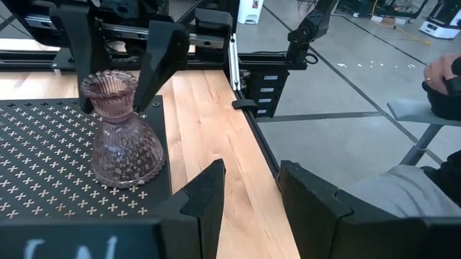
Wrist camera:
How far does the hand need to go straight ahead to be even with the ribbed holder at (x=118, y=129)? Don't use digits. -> nine centimetres
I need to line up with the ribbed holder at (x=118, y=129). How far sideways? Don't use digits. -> left eleven centimetres
